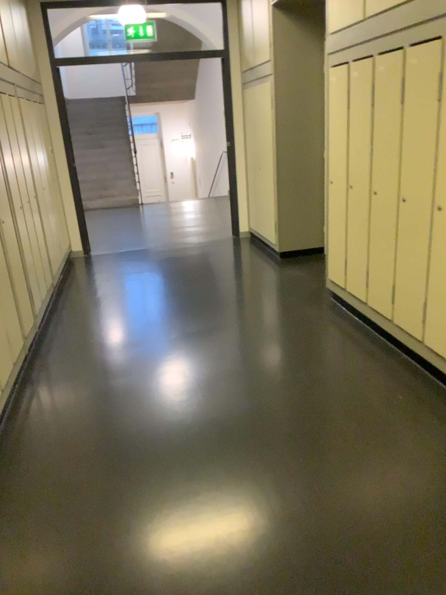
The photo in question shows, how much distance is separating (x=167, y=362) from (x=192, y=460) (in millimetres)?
1011

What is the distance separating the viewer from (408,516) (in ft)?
6.08

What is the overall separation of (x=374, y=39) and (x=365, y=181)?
0.83 metres

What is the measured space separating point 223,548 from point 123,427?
0.95 metres

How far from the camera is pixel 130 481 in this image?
2.16 m

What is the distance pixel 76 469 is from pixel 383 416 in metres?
1.52

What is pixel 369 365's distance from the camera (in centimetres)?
299

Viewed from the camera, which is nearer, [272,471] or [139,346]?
[272,471]

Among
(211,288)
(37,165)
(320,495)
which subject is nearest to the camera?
(320,495)

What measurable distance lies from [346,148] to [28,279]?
2.41 metres

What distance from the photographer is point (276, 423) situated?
2.49 m

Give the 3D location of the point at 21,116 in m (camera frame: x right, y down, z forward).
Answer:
(-1.54, -1.34, 3.73)

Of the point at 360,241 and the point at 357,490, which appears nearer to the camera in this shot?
the point at 357,490

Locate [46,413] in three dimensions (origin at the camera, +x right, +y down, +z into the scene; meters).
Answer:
(-0.98, 0.68, 2.71)

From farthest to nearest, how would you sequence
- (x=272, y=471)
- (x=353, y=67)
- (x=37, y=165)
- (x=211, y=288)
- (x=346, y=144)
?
(x=211, y=288), (x=37, y=165), (x=346, y=144), (x=353, y=67), (x=272, y=471)

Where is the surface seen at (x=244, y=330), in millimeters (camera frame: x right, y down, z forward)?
(163, 290, 3619)

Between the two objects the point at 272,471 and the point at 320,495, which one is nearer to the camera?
the point at 320,495

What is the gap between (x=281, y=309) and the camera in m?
3.96

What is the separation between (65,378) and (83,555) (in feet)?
4.73

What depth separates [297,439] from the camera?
235 cm

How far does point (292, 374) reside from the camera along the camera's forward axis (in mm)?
2951

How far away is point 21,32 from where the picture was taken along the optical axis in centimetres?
391

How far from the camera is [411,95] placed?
8.39ft
